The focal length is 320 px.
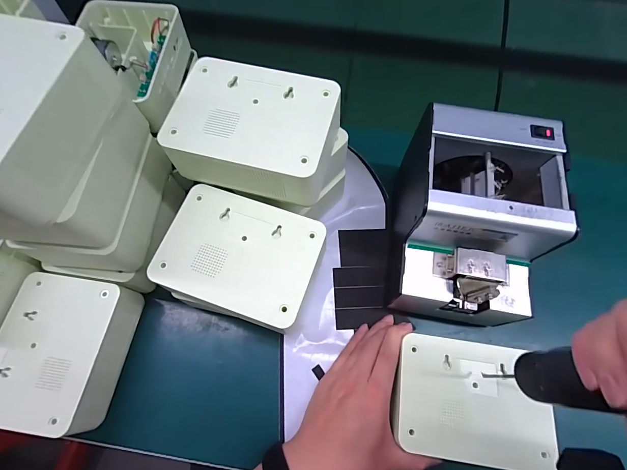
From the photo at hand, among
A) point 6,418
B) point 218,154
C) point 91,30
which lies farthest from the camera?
point 91,30

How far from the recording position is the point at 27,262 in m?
0.336

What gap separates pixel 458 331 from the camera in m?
0.374

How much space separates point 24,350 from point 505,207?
45.7 centimetres

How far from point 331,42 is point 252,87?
50.5cm

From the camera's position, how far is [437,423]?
295 millimetres

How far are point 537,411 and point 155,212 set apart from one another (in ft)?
1.377

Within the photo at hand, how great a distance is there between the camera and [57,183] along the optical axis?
0.231 meters

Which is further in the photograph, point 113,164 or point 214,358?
point 214,358

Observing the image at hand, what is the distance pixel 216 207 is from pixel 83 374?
0.640 feet

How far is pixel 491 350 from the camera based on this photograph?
0.309m

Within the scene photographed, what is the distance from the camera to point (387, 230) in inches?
16.25

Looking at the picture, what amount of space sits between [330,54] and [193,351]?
645mm

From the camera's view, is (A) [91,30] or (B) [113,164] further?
(A) [91,30]

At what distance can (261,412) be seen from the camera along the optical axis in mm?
339

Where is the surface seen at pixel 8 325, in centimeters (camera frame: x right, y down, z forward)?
(-29.7, 8.8, 31.6)

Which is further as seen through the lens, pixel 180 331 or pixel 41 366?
pixel 180 331

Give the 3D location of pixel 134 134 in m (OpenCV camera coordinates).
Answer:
(-0.169, -0.095, 0.307)

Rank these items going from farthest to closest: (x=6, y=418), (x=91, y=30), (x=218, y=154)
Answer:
(x=91, y=30) → (x=6, y=418) → (x=218, y=154)

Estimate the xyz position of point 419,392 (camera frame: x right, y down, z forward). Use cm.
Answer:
(9.9, 14.8, 30.3)

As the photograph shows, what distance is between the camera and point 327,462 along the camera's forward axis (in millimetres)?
272

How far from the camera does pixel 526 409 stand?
291 mm

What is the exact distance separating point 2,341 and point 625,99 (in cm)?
88.8
